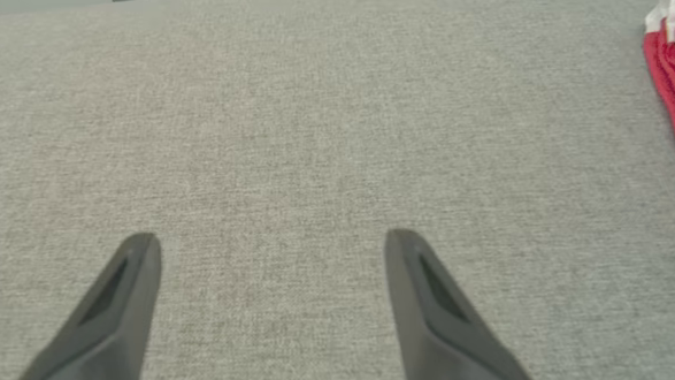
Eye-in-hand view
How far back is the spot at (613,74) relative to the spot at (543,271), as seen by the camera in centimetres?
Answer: approx. 8.1 cm
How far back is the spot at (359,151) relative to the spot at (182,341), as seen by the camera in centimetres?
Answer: approx. 6.2 cm
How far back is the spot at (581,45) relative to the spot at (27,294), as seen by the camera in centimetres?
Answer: approx. 11.3 cm
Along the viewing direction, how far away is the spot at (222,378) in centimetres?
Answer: approx. 15.2 cm
